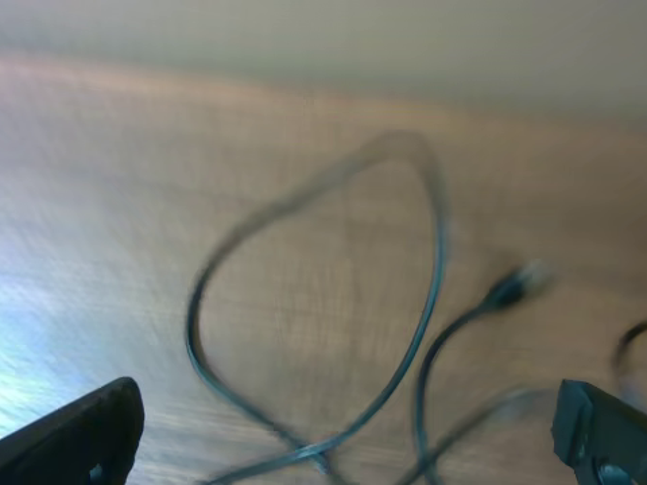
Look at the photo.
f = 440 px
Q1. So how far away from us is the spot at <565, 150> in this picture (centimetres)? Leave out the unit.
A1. 27.5

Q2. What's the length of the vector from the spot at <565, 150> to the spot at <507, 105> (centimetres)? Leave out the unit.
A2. 5.5

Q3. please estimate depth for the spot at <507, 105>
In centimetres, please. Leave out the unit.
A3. 30.4

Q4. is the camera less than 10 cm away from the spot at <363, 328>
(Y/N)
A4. N.

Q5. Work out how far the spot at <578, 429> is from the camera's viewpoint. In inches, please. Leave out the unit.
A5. 3.3

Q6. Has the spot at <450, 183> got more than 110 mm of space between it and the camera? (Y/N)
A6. Y.

